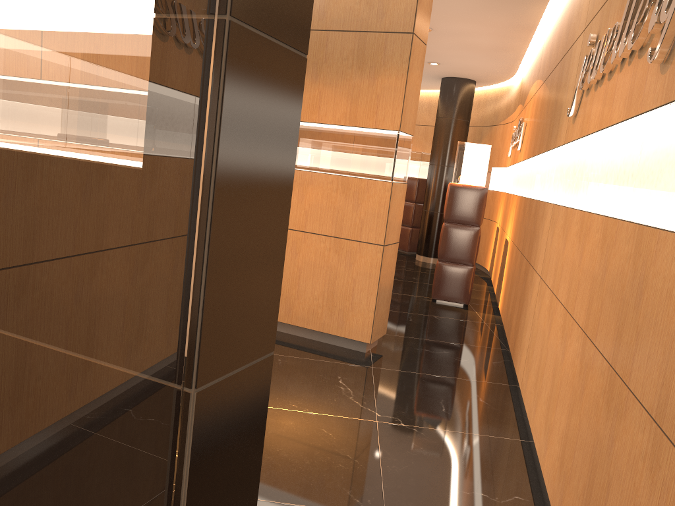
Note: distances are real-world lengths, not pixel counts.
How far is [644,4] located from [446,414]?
2616 millimetres

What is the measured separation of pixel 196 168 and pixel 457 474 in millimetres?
2421

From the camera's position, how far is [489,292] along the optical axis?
8.44 meters

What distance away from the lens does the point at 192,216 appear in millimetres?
1329

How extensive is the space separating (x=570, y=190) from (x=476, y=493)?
70.8 inches

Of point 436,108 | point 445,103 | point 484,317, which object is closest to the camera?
point 484,317

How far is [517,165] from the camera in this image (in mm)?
7501

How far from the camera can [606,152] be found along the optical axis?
269 cm

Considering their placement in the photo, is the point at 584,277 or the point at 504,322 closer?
the point at 584,277

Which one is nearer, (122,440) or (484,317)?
(122,440)

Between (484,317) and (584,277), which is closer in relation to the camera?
(584,277)

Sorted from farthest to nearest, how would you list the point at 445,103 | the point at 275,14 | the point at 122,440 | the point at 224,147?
1. the point at 445,103
2. the point at 275,14
3. the point at 224,147
4. the point at 122,440

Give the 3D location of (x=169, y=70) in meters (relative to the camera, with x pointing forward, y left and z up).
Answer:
(1.14, 0.33, 0.35)

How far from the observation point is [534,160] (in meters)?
5.66

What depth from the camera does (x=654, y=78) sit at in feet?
6.89

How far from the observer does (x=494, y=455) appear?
132 inches

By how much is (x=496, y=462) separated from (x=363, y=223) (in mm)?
2180

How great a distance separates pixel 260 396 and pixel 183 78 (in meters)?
0.97

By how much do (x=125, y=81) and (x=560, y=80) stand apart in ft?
14.2

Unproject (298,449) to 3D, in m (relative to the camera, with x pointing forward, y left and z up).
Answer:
(3.13, 0.21, -1.05)

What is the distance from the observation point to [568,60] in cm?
435

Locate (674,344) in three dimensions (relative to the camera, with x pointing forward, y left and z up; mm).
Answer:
(1555, -895, -245)

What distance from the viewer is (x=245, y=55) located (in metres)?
1.38
